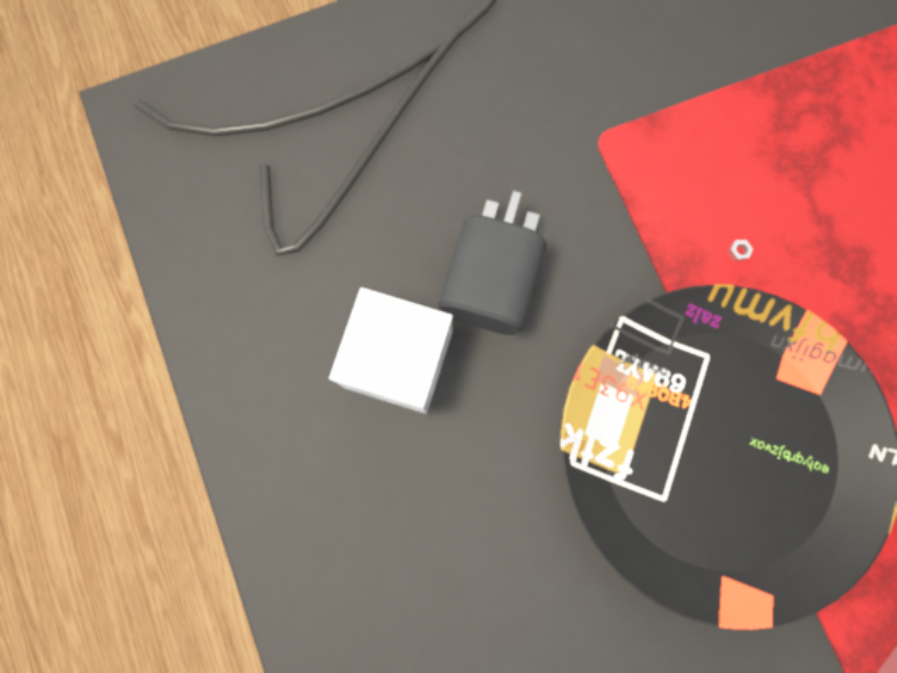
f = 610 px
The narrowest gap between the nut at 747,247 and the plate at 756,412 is 20 mm.
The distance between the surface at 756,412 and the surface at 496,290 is 143 mm.
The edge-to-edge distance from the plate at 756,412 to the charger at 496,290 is 33 mm.
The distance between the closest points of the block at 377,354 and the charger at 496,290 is 7 mm.
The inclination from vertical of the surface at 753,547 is 90 deg.
